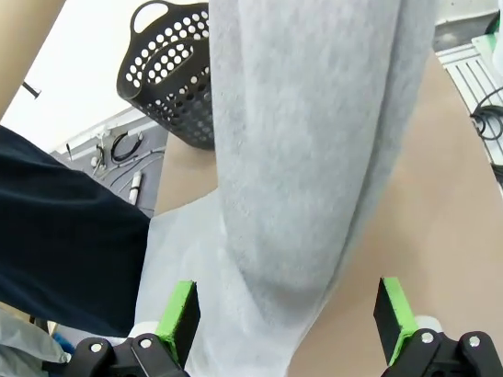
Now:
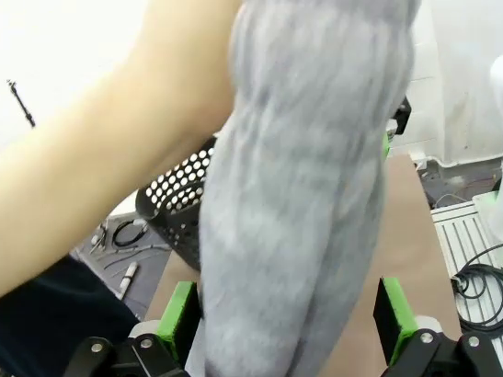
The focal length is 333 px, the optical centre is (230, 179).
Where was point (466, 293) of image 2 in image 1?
[484, 135]
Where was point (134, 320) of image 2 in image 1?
[145, 218]
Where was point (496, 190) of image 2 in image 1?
[491, 34]
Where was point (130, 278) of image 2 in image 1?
[137, 188]
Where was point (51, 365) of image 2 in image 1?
[68, 287]
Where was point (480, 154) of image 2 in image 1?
[468, 11]
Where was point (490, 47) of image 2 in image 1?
out of view
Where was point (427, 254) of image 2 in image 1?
[438, 90]
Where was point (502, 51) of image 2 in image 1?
out of view
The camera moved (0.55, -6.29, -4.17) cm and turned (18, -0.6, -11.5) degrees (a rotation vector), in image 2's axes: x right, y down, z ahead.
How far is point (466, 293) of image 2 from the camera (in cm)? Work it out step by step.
Match in image 1: (484, 135)
Lens distortion: too large to triangulate
Depth by eye ≈ 53.3 cm
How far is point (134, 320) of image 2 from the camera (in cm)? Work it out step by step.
Match in image 1: (145, 218)
Lens distortion: too large to triangulate
Depth by eye ≈ 68.7 cm
